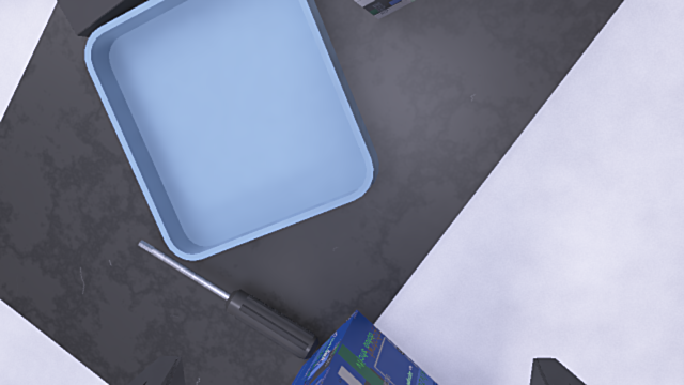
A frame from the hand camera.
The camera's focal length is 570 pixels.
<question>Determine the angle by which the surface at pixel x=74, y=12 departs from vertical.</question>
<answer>90 deg.</answer>
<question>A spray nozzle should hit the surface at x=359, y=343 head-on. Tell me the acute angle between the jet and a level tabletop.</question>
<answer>0 deg.</answer>
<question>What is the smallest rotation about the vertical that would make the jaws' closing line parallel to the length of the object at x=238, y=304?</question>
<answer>29 deg.</answer>
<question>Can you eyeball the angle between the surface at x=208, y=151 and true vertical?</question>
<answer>90 deg.</answer>
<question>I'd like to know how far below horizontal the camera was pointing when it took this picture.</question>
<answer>74 deg.</answer>
